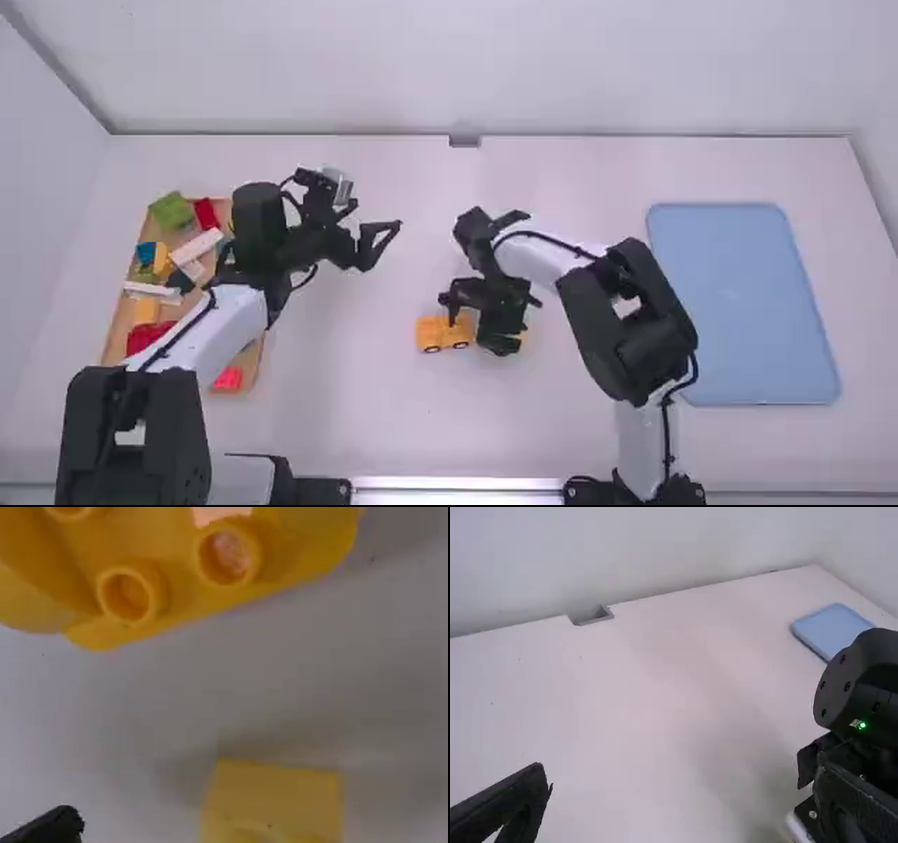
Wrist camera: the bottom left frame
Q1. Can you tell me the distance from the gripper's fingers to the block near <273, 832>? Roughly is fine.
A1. The block near <273, 832> is located 0.01m from the end effector's fingertips.

